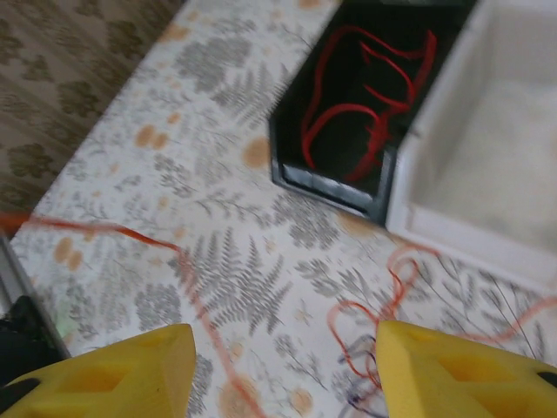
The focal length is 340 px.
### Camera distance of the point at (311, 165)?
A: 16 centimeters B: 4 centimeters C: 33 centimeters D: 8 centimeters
C

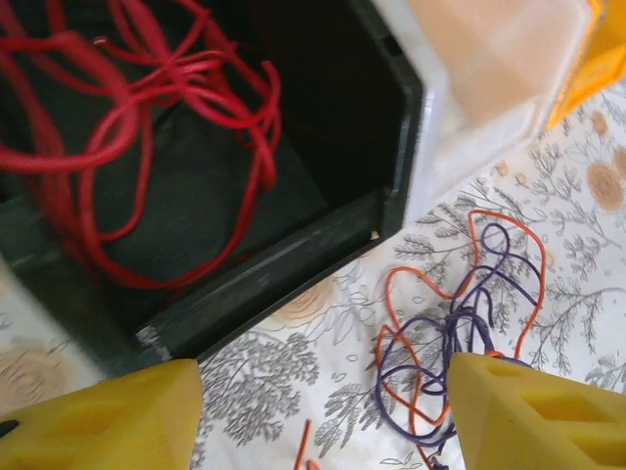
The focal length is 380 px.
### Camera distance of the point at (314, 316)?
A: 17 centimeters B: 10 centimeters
A

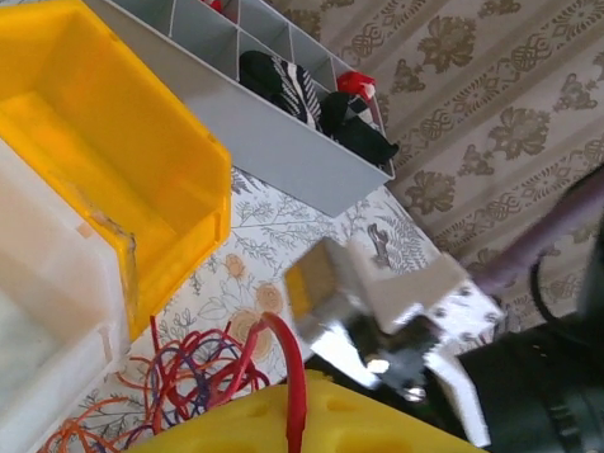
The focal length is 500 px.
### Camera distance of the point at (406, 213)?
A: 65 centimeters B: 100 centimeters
A

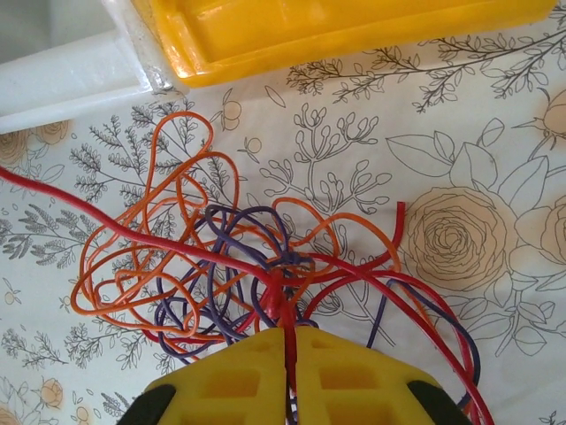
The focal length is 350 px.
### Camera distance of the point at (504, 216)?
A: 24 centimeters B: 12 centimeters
B

